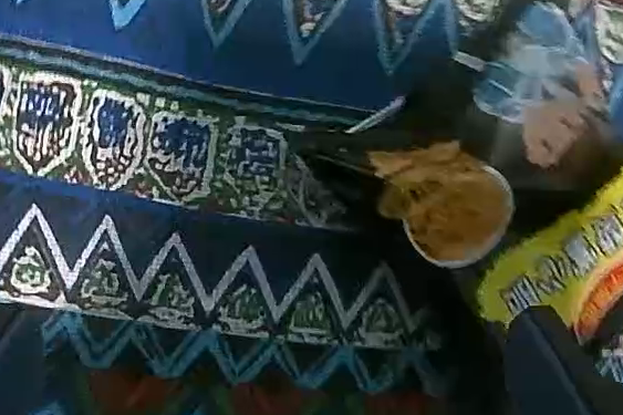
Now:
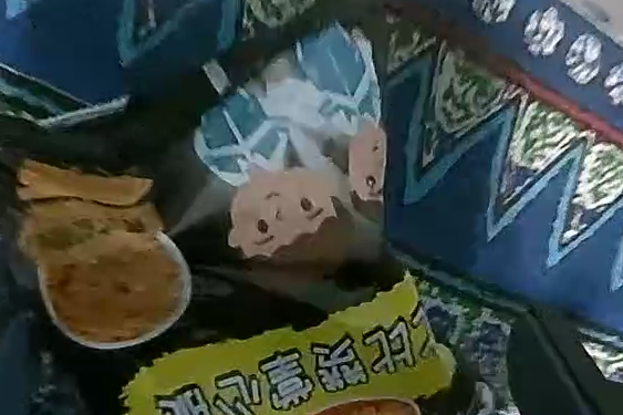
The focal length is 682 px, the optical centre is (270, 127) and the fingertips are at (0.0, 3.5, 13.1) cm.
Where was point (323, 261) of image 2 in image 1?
[586, 158]
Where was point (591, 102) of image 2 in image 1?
out of view
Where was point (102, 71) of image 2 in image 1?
[376, 84]
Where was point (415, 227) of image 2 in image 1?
out of view
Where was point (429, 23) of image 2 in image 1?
out of view
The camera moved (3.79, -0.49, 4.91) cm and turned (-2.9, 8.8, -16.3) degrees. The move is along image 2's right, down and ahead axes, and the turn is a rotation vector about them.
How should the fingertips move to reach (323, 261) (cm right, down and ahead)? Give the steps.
In image 1: (586, 158)
Lens distortion: too large to triangulate
Depth by eye: about 10.6 cm
Right of the camera = (x - centre x) * depth / focal length = (323 - 270) * 10.6 / 682 = 0.8 cm
Down from the camera = (y - centre y) * depth / focal length = (261 - 127) * 10.6 / 682 = 2.1 cm
From the fingertips = (right, down, depth) - fingertips = (0.8, 2.1, 10.6) - (0.0, 3.5, 13.1) = (0.8, -1.4, -2.5) cm
If I closed now, would that point be between the fingertips? no
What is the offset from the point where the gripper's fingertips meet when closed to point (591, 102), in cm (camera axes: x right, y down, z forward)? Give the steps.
In image 1: out of view, so can't triangulate
Depth by eye: about 15.9 cm
Right of the camera: about 8.1 cm
Down from the camera: about -0.6 cm
From the fingertips = (right, down, depth) - fingertips = (8.1, -0.6, 15.9) - (0.0, 3.5, 13.1) = (8.1, -4.1, 2.8) cm
If I closed now, would that point be between the fingertips? no
